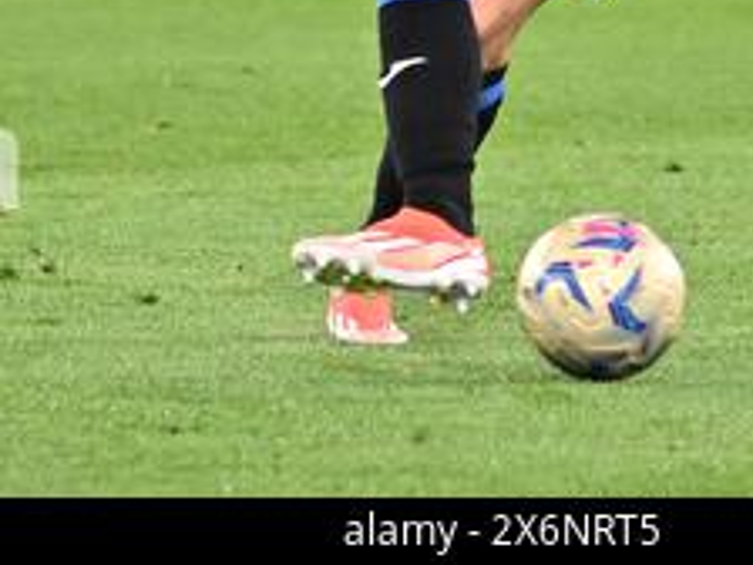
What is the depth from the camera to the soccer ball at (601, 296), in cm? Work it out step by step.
Opposite edges: (515, 296), (686, 296)
Physical span parallel to the image plane ≈ 28.3 cm
Apparent span = 686 - 515 = 171 px
Focal length ≈ 4200 px
Depth = focal length × physical span / apparent span = 4200 × 28.3 / 171 = 695.1 cm
